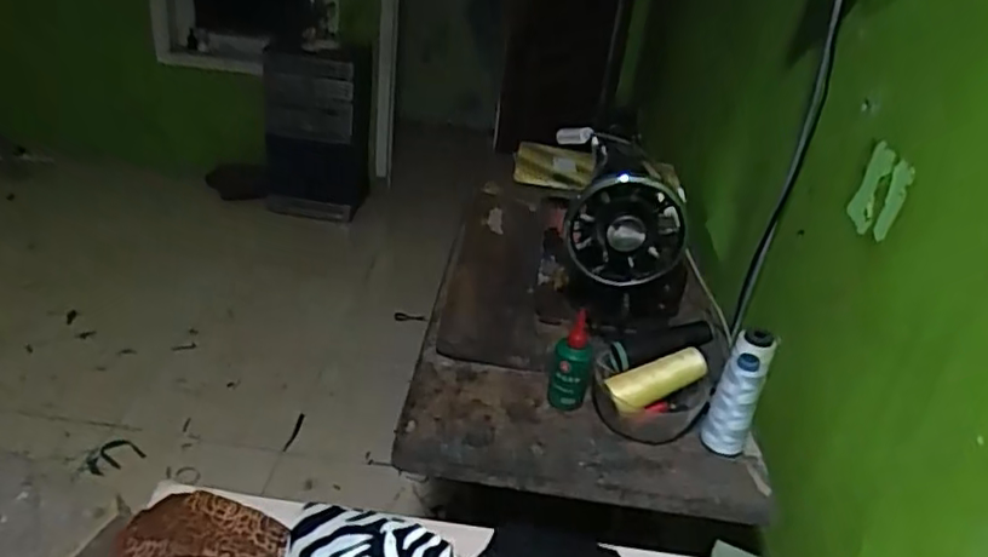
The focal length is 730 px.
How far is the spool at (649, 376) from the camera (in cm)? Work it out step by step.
Opposite edges: (611, 399), (706, 363)
True span: about 11.0 cm
Apparent span = sqrt((706 - 611)^2 + (399 - 363)^2) = 102 px
Distance = focal length * true span / apparent span = 730 * 11.0 / 102 = 78.7 cm
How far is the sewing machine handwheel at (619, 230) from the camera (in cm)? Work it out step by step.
Opposite edges: (565, 229), (687, 229)
True span: about 14.1 cm
Apparent span = 687 - 565 = 122 px
Distance = focal length * true span / apparent span = 730 * 14.1 / 122 = 84.4 cm
